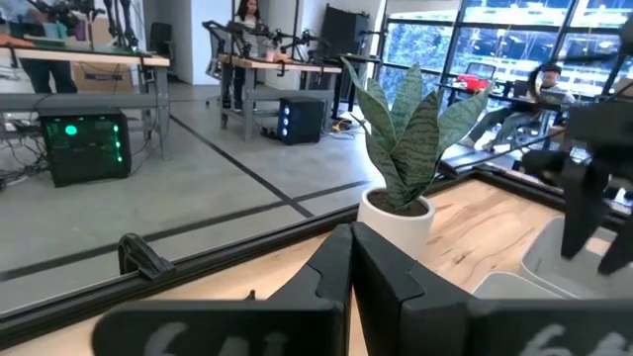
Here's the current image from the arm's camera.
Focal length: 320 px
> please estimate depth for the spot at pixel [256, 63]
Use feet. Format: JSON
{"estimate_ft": 9.7}
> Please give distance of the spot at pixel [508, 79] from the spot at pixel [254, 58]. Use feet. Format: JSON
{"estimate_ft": 9.8}
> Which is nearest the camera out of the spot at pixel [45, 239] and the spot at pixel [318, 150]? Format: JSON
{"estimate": "spot at pixel [45, 239]"}
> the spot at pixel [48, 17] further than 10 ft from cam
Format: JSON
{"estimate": false}
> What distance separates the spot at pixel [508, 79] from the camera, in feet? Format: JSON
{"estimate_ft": 12.5}
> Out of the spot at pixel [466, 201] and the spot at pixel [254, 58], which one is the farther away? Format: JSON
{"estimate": "spot at pixel [254, 58]"}
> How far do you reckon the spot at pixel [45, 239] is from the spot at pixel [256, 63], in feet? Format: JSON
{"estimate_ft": 6.8}
